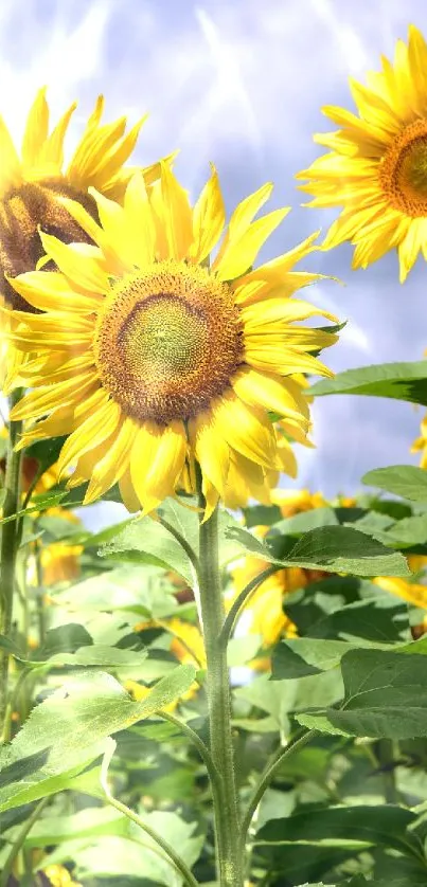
### teleop here, will the flower disc at (168, 342) fit between the pads at 2.9 inches open?
no

### Do you know how wide the large sunflower at (166, 344) is? (Unit: inches)
8.6

### From the image, estimate how long the yellow petal at (208, 219) really is. (Unit: inches)
2.4

### Find the true width of the yellow petal at (208, 219). (Unit: inches)
0.8

### Judging by the image, how wide do you think the drooping petal at (112, 462) is? (Unit: inches)
0.7

### Looking at this photo, what's the depth of the yellow petal at (208, 219)? (Unit: inches)
37.6

